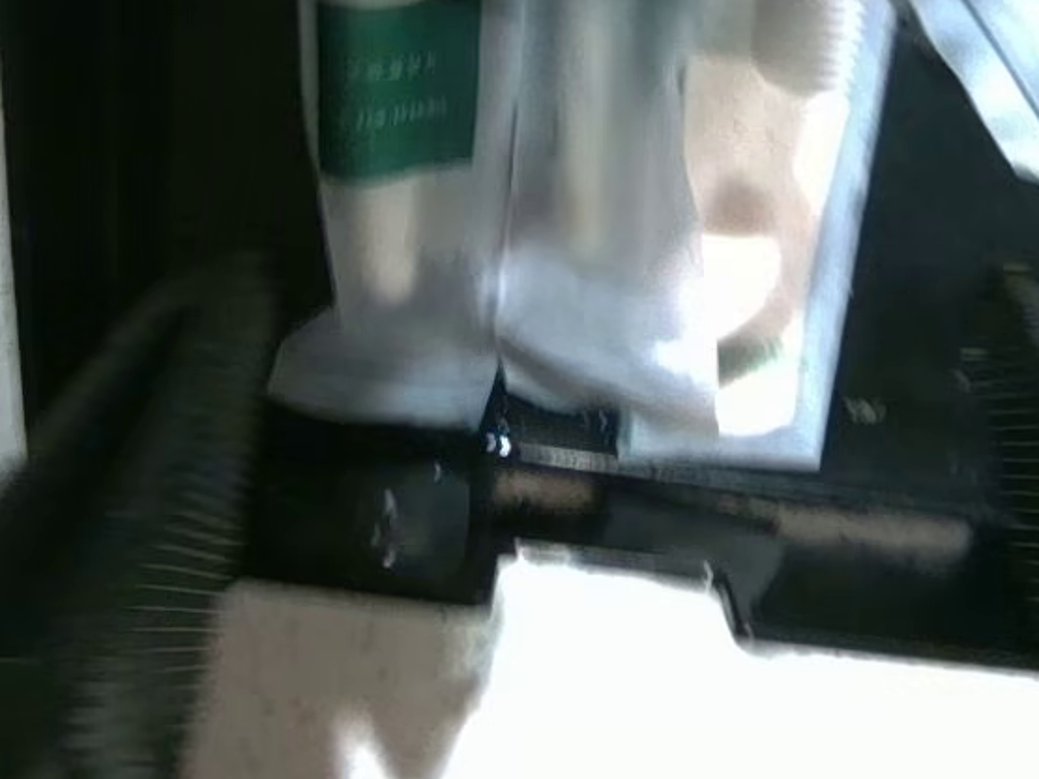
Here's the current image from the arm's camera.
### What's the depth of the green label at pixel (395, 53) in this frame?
186 mm

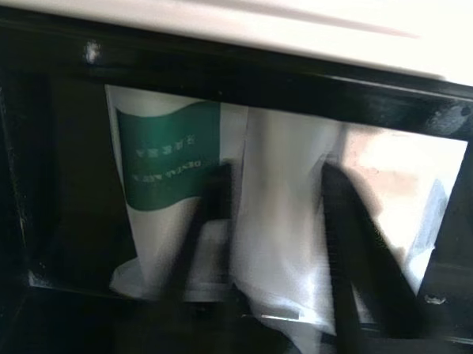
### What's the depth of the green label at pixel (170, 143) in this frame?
120 mm

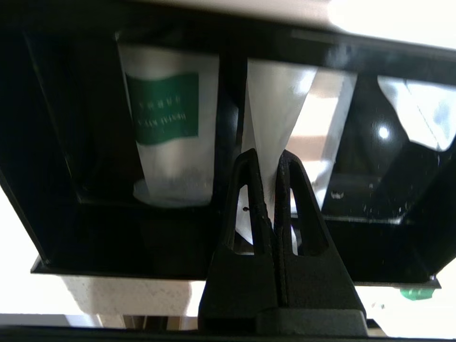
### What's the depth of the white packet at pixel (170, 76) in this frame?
106 mm

